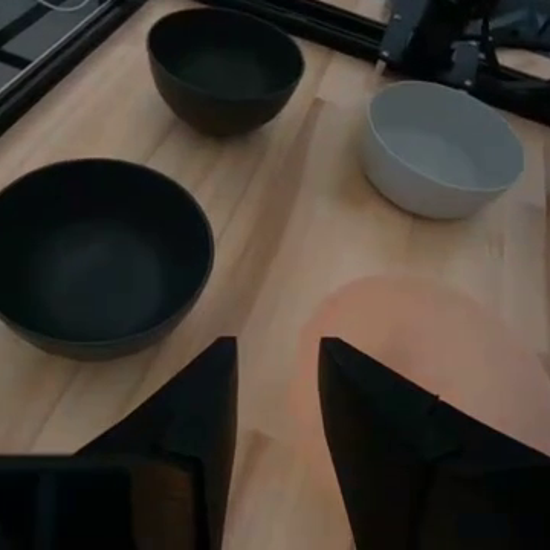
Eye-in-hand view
- width of the white bowl near 443,150: 16 centimeters
- the white bowl near 443,150 observed depth: 56 centimeters
- distance the white bowl near 443,150 to the black bowl near 226,61: 26 centimeters
- the black bowl near 226,61 range from camera: 53 centimeters
